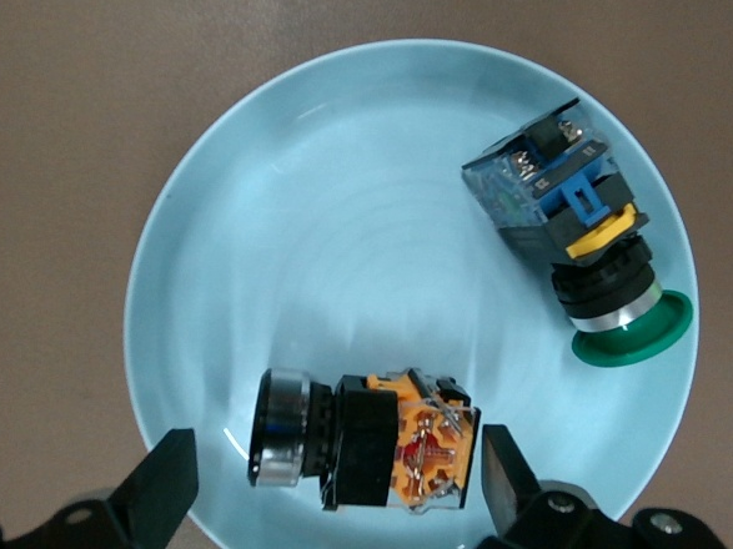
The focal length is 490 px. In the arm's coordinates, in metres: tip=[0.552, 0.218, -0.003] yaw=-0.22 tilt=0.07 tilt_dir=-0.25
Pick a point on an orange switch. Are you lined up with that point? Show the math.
Orange switch: pixel (381, 449)
Where the gripper would land: (341, 437)
Gap right in the image ≈ 0.011 m
Gap up in the image ≈ 0.010 m, after correcting for the viewing angle (in raw pixels, the point is below the landing spot)
Image right, in the arm's axes = (cos(yaw), sin(yaw)) = (cos(-0.22), sin(-0.22)) = (0.976, -0.218)
Image up, in the arm's axes = (-sin(yaw), cos(yaw)) = (0.218, 0.976)
Move = gap right * image right + gap up * image up = 0.011 * (0.976, -0.218) + 0.010 * (0.218, 0.976) = (0.013, 0.007) m
Target = tip + move = (0.552, 0.218) + (0.013, 0.007) = (0.565, 0.225) m
Distance to move = sqrt(0.013^2 + 0.007^2) = 0.015 m
Lined up (within 0.02 m)? 0.015 < 0.02, so yes
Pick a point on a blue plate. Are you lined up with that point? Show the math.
Blue plate: pixel (342, 225)
Where the gripper would land: (341, 437)
Gap right in the image ≈ 0.002 m
Gap up in the image ≈ 0.072 m
Image right, in the arm's axes = (cos(yaw), sin(yaw)) = (cos(-0.22), sin(-0.22)) = (0.976, -0.218)
Image up, in the arm's axes = (-sin(yaw), cos(yaw)) = (0.218, 0.976)
Move = gap right * image right + gap up * image up = 0.002 * (0.976, -0.218) + 0.072 * (0.218, 0.976) = (0.018, 0.070) m
Target = tip + move = (0.552, 0.218) + (0.018, 0.070) = (0.570, 0.288) m
Distance to move = sqrt(0.018^2 + 0.070^2) = 0.072 m
Lined up (within 0.02 m)? 0.072 >= 0.02, so no
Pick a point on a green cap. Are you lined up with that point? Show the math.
Green cap: pixel (633, 333)
Where the gripper would land: (341, 437)
Gap right in the image ≈ 0.090 m
Gap up in the image ≈ 0.038 m
Image right, in the arm's axes = (cos(yaw), sin(yaw)) = (cos(-0.22), sin(-0.22)) = (0.976, -0.218)
Image up, in the arm's axes = (-sin(yaw), cos(yaw)) = (0.218, 0.976)
Move = gap right * image right + gap up * image up = 0.090 * (0.976, -0.218) + 0.038 * (0.218, 0.976) = (0.096, 0.017) m
Target = tip + move = (0.552, 0.218) + (0.096, 0.017) = (0.648, 0.235) m
Distance to move = sqrt(0.096^2 + 0.017^2) = 0.097 m
Lined up (within 0.02 m)? 0.097 >= 0.02, so no
